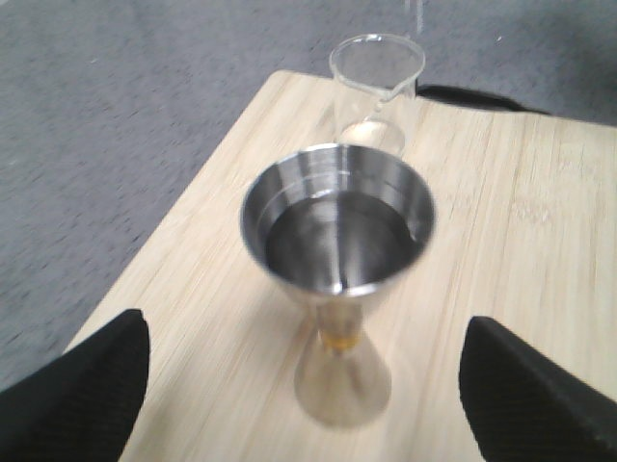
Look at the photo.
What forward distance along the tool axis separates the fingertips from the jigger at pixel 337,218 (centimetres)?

2.6 centimetres

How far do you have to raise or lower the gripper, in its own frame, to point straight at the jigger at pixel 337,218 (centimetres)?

up: 2.3 centimetres

